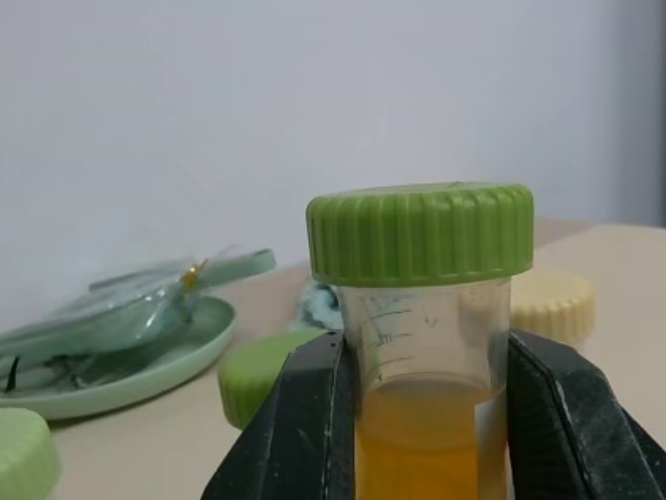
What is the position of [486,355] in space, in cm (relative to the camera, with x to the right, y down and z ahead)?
(2.2, 1.5, 8.6)

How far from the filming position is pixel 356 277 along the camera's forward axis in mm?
82

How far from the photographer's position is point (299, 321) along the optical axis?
1.594 ft

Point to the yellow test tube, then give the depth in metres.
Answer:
(429, 472), 0.087 metres

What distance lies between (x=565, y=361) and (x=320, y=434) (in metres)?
0.034

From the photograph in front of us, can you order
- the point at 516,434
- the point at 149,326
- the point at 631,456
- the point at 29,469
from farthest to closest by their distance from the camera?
the point at 149,326
the point at 29,469
the point at 516,434
the point at 631,456

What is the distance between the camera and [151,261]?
0.616 m

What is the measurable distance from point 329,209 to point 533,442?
40 millimetres

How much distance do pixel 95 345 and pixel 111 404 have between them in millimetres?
48

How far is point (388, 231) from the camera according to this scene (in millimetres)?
78

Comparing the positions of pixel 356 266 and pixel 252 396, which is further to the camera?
pixel 252 396

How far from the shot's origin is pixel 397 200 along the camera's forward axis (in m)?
0.078

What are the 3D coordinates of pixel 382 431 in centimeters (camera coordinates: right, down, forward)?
(0.7, 2.6, 8.9)

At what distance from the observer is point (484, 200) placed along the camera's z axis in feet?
0.253

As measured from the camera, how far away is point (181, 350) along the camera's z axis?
46.6 cm

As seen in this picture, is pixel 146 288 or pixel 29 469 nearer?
pixel 29 469

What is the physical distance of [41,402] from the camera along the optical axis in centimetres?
39.7

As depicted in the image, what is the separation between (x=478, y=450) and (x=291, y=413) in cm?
3.0
